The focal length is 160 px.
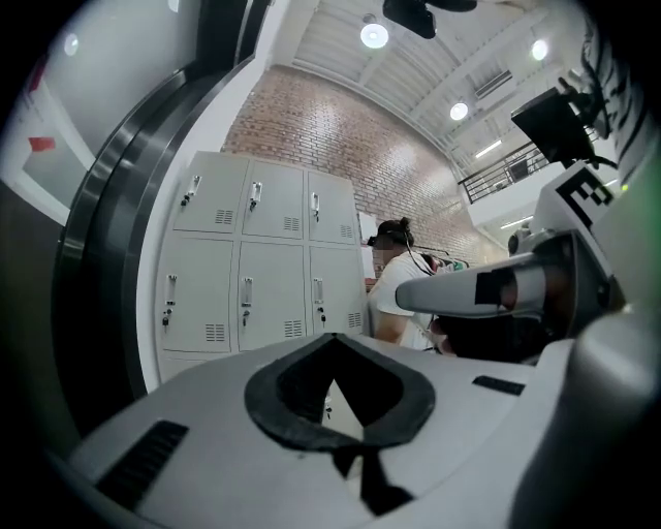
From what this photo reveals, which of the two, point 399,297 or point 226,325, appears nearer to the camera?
point 399,297

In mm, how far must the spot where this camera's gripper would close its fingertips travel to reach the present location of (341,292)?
609

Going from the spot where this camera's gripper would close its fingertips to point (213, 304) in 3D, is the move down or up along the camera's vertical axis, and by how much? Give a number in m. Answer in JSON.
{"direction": "down", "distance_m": 0.093}

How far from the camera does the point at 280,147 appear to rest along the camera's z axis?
3.995ft

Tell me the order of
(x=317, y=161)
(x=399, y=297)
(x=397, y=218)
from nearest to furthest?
1. (x=399, y=297)
2. (x=317, y=161)
3. (x=397, y=218)

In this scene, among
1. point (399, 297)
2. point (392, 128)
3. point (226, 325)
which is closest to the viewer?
point (399, 297)

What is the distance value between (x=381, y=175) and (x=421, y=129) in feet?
13.079

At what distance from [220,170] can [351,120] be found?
243.8 centimetres

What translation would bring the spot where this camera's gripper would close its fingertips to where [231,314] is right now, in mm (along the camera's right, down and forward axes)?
(-364, 131, 377)

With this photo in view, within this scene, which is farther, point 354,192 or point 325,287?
point 354,192

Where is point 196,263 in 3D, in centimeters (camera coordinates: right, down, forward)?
(-49.1, 0.3, 46.4)

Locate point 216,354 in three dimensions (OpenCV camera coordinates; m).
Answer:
(-0.403, 0.322, 0.425)

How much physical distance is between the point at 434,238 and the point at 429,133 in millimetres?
4320

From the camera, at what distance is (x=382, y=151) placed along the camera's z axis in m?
2.075

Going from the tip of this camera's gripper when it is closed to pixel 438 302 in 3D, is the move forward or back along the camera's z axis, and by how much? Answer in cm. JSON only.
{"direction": "back", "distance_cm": 2.1}

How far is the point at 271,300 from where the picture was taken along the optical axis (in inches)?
22.23

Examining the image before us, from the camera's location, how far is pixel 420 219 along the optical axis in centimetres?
207.5

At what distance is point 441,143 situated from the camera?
3.882 m

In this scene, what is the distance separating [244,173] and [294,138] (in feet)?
3.613

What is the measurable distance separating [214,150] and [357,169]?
4.738ft

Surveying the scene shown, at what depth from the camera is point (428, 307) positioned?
0.093 metres

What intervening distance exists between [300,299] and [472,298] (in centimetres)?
59.6

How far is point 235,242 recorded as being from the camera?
0.549 metres

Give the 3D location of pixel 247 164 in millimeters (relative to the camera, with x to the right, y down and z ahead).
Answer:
(-411, -481, 633)

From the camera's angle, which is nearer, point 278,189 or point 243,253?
point 243,253

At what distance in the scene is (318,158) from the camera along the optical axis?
140.2cm

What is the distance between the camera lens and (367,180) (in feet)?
5.510
